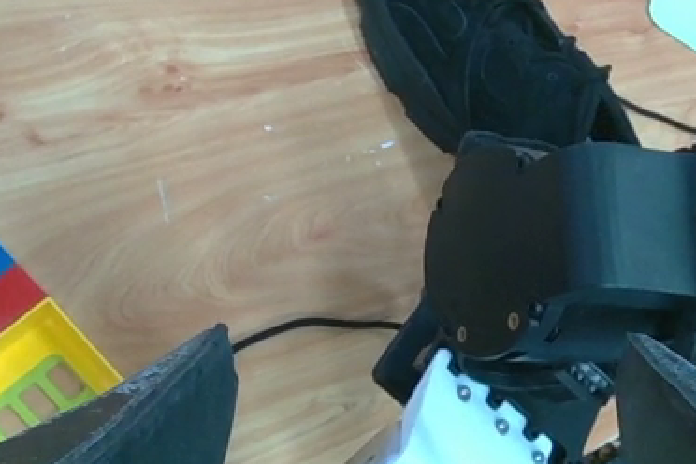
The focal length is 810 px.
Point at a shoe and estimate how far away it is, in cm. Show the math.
Position in the image: (479, 64)
Opposite edges: (407, 111), (538, 1)
Span in the image = √((538 - 407)² + (111 - 1)²) = 171 px
Actual span ≈ 9.7 cm
Distance = focal length · actual span / span in the image = 810 · 9.7 / 171 = 45.9 cm
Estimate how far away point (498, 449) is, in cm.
28.1
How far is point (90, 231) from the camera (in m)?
0.391
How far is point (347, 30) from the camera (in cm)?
48.1
